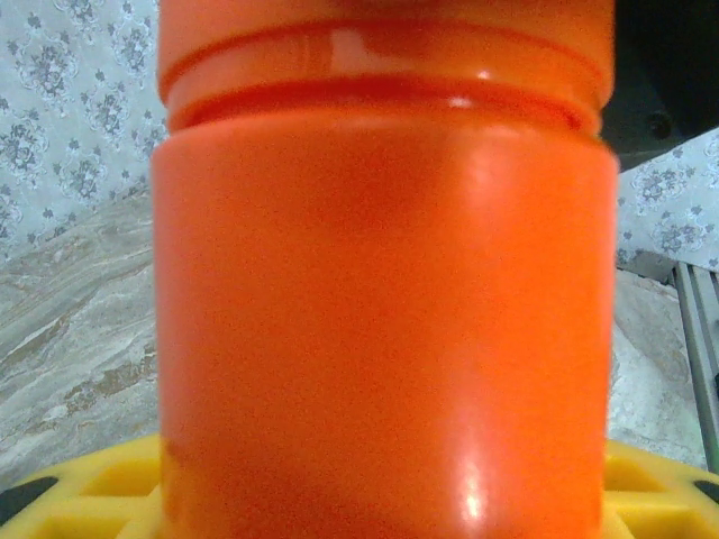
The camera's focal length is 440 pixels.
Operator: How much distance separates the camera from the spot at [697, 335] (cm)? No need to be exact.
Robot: 52 centimeters
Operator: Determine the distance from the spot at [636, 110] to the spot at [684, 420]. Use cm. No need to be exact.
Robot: 45 centimeters
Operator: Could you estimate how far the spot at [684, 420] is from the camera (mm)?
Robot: 420 millimeters
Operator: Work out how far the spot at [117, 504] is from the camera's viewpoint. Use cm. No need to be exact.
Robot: 6 centimeters
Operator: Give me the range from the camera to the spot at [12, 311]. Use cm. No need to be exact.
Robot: 42 centimeters
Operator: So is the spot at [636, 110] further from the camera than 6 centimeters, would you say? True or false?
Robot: True
